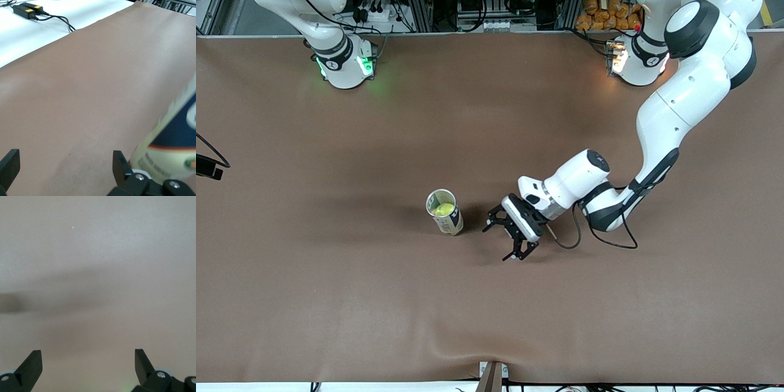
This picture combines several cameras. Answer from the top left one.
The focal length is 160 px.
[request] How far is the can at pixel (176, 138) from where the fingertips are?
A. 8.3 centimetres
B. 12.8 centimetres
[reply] B
